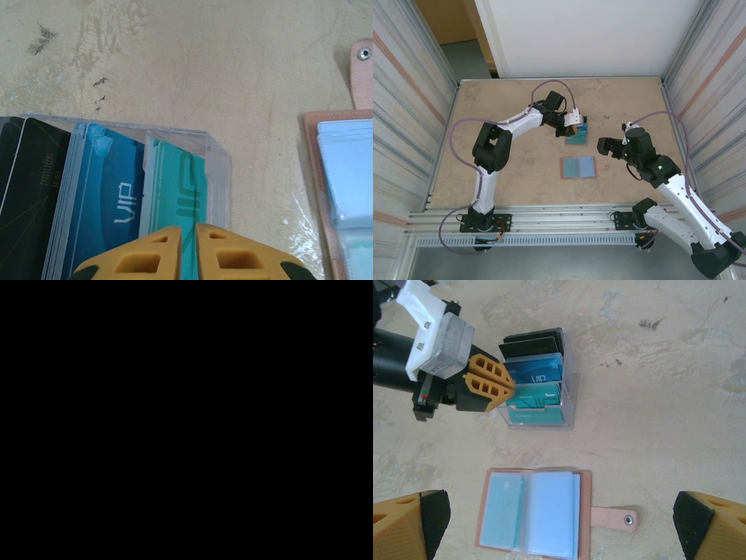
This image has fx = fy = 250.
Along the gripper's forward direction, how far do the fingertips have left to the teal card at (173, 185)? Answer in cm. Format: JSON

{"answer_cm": 4.1}

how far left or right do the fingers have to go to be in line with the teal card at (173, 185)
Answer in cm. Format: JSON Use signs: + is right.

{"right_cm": -0.7}

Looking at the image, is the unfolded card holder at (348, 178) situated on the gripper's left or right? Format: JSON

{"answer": "right"}

